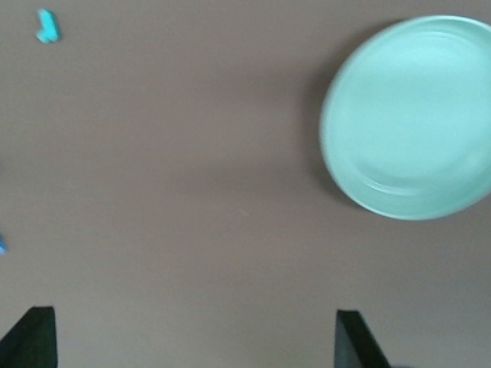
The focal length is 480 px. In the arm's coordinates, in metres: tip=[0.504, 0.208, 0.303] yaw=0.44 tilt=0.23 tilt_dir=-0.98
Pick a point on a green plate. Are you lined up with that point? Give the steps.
Green plate: pixel (429, 115)
Going straight down, the gripper lands at: (204, 104)
Offset right in the picture ≈ 0.215 m
Offset up in the picture ≈ -0.014 m
Picture right, in the arm's axes = (cos(yaw), sin(yaw)) = (cos(0.44), sin(0.44)) = (0.905, 0.426)
Picture up, in the arm's axes = (-sin(yaw), cos(yaw)) = (-0.426, 0.905)
Move = offset right × picture right + offset up × picture up = 0.215 × (0.905, 0.426) + (-0.014) × (-0.426, 0.905) = (0.201, 0.079) m
Target = tip + move = (0.504, 0.208) + (0.201, 0.079) = (0.705, 0.287) m
Length of the move = √(0.201² + 0.079²) = 0.216 m
Lined up (within 0.02 m)? 0.216 ≥ 0.02, so no
